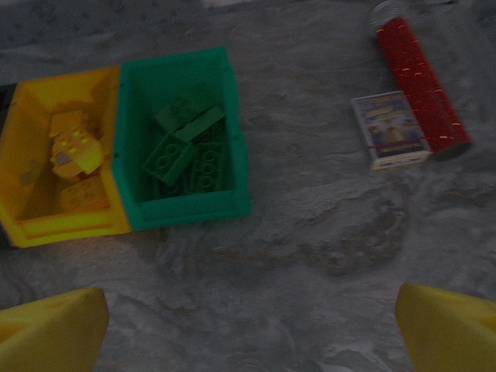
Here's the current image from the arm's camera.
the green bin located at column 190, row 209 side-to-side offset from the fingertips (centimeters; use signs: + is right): -5.7
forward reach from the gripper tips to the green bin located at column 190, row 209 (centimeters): 18.7
